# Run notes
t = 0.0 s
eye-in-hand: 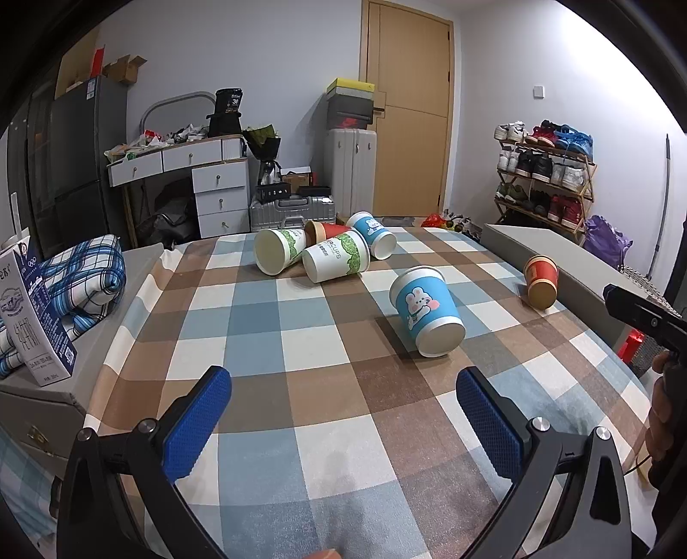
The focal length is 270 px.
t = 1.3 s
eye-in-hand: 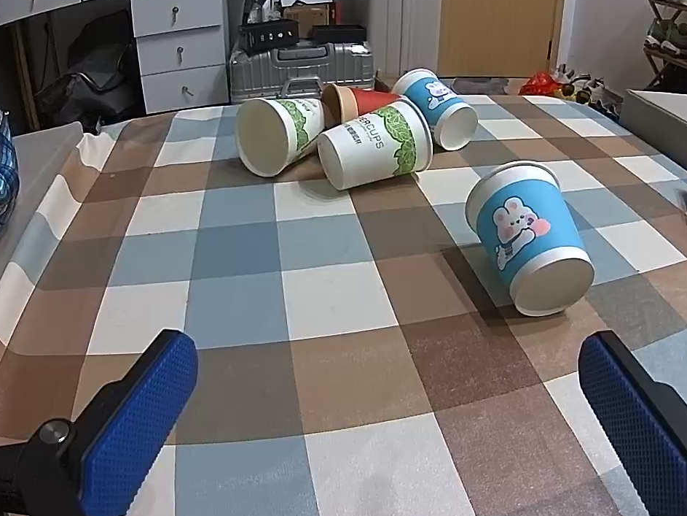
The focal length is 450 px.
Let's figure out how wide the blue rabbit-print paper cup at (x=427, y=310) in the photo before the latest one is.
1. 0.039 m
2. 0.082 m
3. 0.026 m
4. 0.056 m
4.
